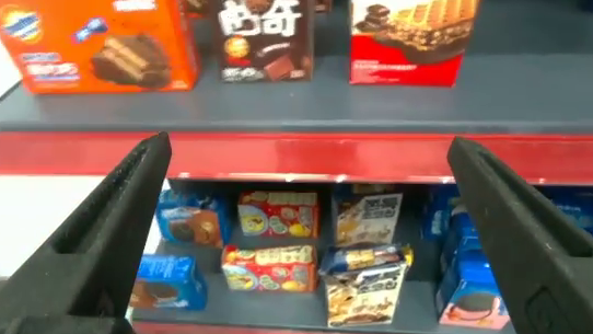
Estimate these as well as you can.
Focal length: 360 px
<question>The surface at (167,215) vs the surface at (480,295): is the first one farther from the camera? Yes or no?</question>
<answer>Yes.</answer>
<question>Compare the depth of the surface at (360,196) and the surface at (95,37). Which is farther?</question>
<answer>The surface at (360,196).</answer>
<question>Which one is closer up, the surface at (270,267) or the surface at (384,137)?</question>
<answer>The surface at (384,137).</answer>
<question>How far is the surface at (423,99) from the surface at (384,137)?</question>
<answer>0.059 m.</answer>
<question>Please report the distance between the lens and the surface at (423,99).</question>
<answer>0.311 m.</answer>
<question>Measure the straight-line distance from the surface at (167,215) to the surface at (360,196).</question>
<answer>0.340 m.</answer>
<question>Please estimate how far the surface at (480,295) lies from the surface at (95,37).</question>
<answer>0.547 m.</answer>
